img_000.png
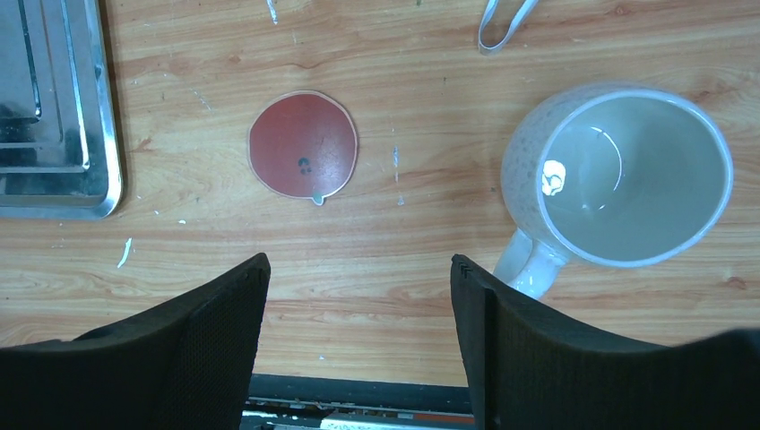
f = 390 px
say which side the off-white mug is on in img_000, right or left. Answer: right
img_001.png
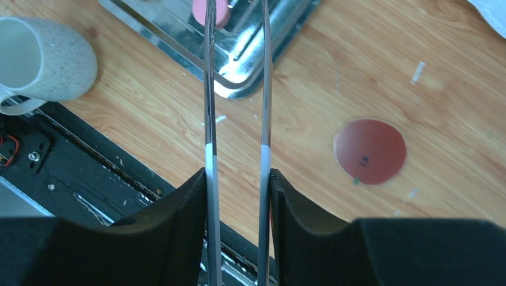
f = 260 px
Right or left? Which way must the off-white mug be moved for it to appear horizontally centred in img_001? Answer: right
